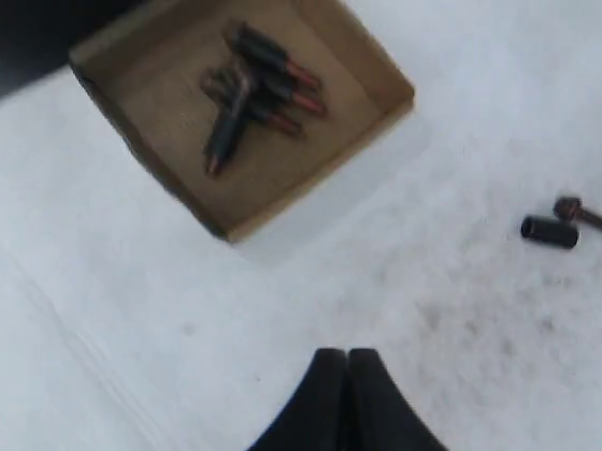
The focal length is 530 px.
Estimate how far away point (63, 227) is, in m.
0.339
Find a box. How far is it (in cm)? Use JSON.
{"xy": [154, 119], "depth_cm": 36.0}
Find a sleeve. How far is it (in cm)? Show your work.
Location: (549, 230)
Opposite edges: (521, 224), (578, 238)
Apparent size = √((578 - 521)² + (238 - 224)²) = 59 px
Real size ≈ 4.1 cm
Distance from the camera = focal length × real size / apparent size = 530 × 4.1 / 59 = 36.8 cm
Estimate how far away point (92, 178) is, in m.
0.347
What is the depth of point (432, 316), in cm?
36.4
